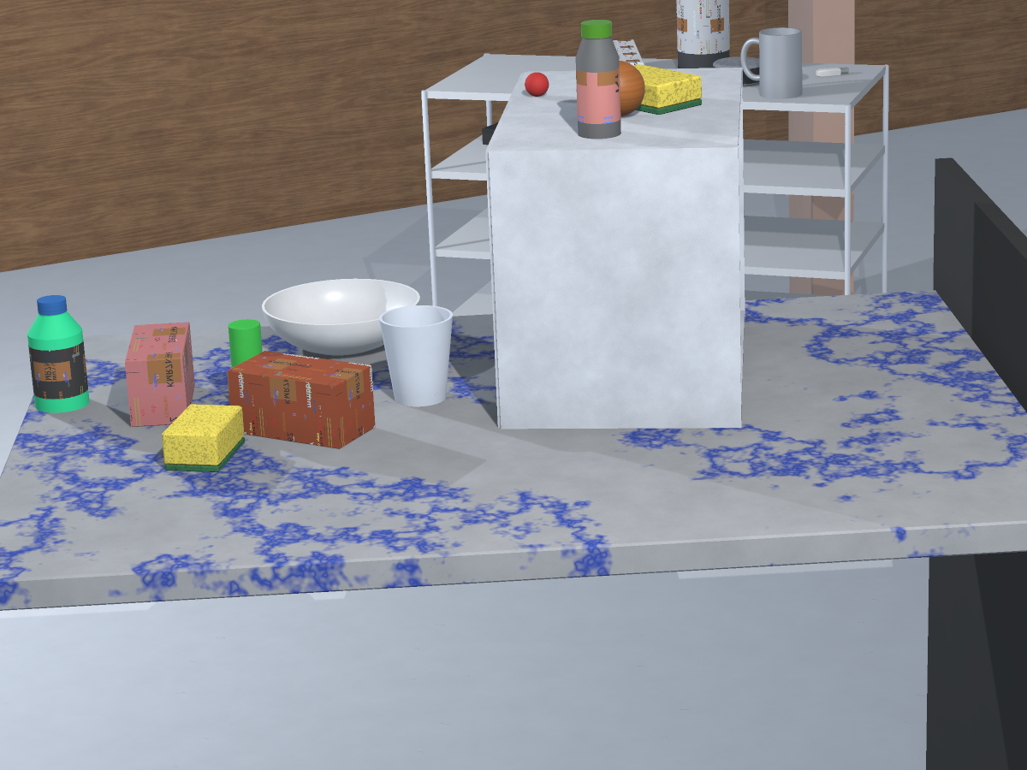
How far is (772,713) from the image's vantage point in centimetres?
345.9

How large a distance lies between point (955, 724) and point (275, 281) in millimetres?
2980

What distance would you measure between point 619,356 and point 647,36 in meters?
4.010

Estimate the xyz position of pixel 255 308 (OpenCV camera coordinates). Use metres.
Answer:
(-0.565, -0.168, 5.414)

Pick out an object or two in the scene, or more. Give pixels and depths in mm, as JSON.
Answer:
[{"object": "box", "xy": [159, 373], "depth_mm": 2515}, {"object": "bottle", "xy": [597, 82], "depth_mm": 2404}]

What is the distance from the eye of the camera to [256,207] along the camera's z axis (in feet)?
19.713

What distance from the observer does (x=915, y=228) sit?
228.65 inches

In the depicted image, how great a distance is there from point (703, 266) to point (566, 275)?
13.4cm

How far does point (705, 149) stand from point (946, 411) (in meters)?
0.371

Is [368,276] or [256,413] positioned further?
[368,276]

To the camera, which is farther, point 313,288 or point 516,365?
point 313,288

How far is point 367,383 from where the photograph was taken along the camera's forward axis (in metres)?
2.476

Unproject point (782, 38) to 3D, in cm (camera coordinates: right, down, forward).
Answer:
(42.9, -55.2, 394.1)

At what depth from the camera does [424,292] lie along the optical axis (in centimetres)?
547.9

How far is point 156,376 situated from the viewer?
251.5 centimetres

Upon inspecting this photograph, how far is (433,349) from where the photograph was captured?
8.308 feet

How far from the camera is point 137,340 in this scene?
257.3 centimetres

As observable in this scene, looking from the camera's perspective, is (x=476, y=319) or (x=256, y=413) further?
(x=476, y=319)
